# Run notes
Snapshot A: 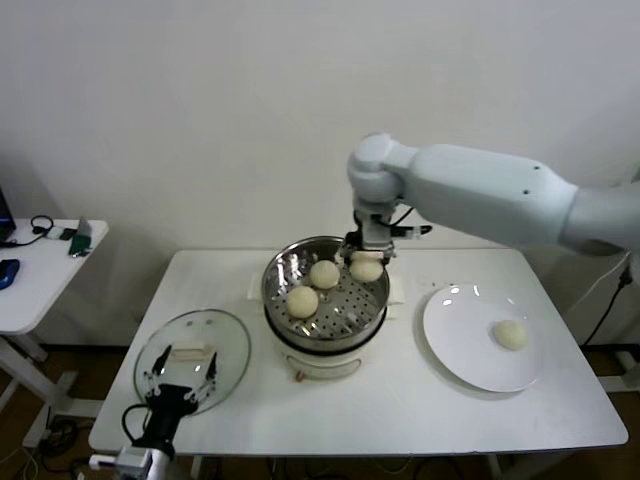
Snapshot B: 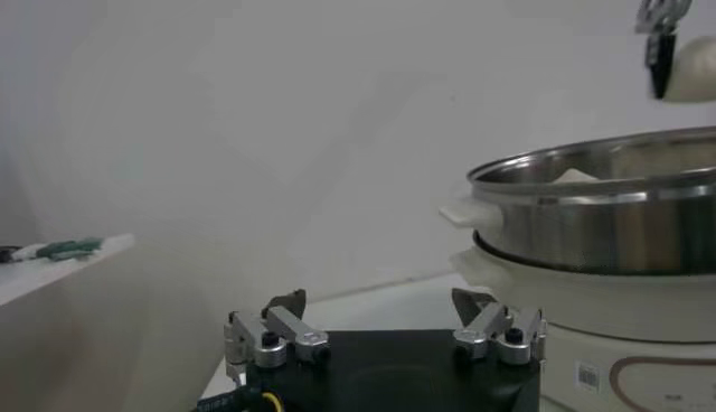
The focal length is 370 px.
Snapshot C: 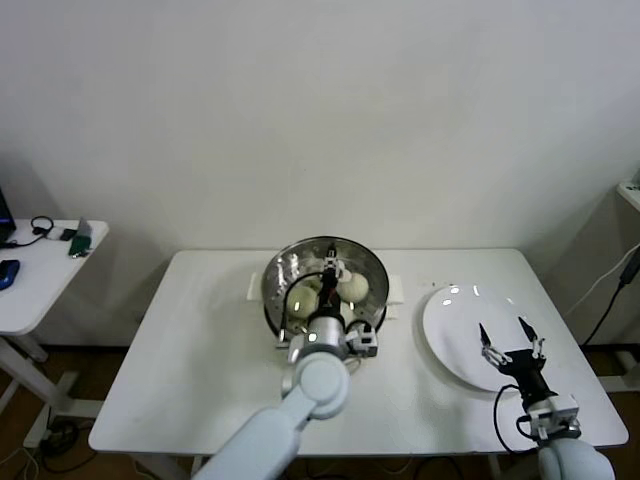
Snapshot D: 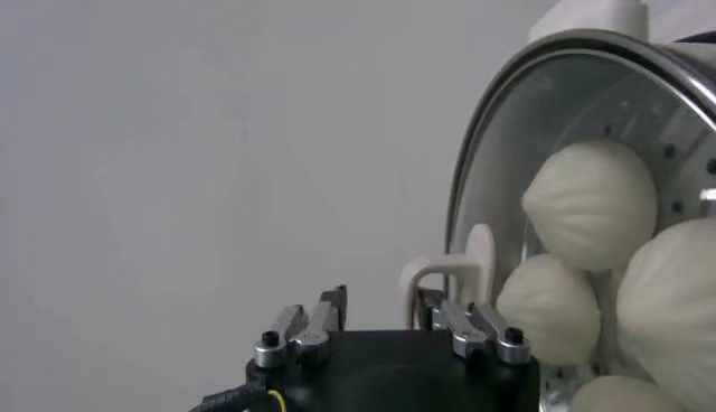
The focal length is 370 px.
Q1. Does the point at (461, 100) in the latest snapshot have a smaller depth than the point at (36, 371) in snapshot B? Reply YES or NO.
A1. YES.

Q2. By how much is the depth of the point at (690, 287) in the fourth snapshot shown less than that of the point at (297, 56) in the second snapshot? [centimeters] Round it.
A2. 51 centimeters.

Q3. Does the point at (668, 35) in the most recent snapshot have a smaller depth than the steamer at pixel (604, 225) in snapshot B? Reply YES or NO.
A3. NO.

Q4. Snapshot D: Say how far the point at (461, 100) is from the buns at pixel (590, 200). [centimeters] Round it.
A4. 35 centimeters.

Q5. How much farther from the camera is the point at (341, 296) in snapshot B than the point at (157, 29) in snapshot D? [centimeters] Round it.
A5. 21 centimeters.

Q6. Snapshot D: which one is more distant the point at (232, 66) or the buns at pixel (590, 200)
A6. The point at (232, 66).

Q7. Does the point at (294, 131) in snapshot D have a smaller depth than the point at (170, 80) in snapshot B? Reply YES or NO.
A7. YES.

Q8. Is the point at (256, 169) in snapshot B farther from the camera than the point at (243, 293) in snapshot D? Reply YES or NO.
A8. YES.

